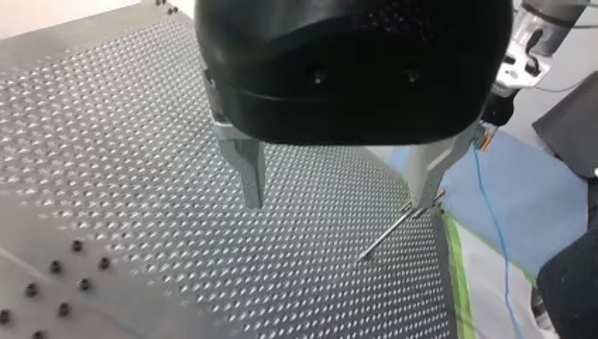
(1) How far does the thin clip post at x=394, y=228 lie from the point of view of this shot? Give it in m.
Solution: Approximately 0.661 m
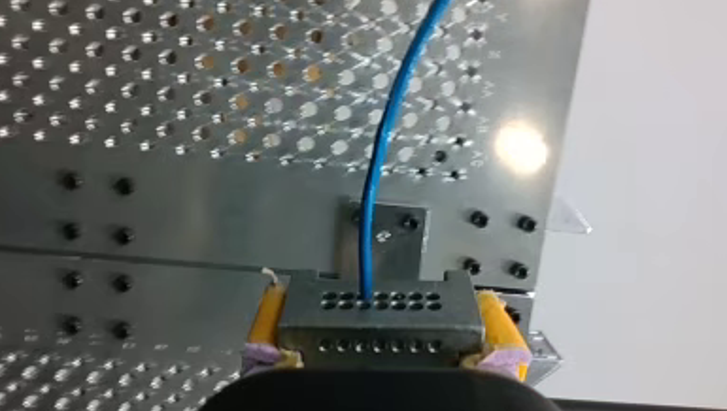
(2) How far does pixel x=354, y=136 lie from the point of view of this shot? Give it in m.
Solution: Approximately 0.335 m
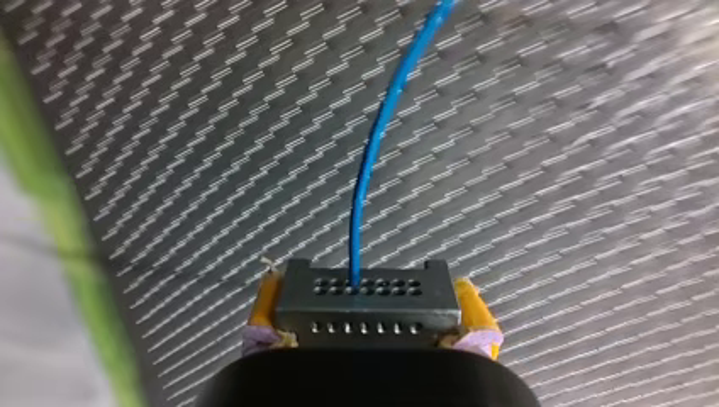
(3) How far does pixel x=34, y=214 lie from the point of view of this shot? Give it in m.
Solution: Approximately 0.421 m
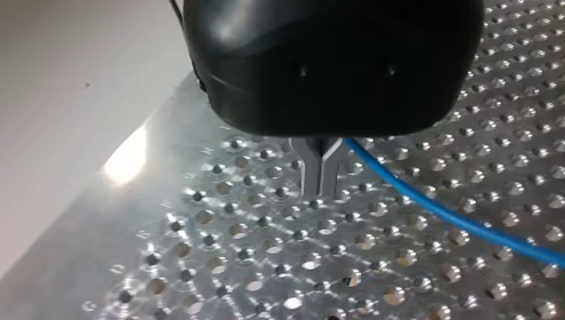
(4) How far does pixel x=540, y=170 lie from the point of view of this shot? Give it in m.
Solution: Approximately 0.218 m
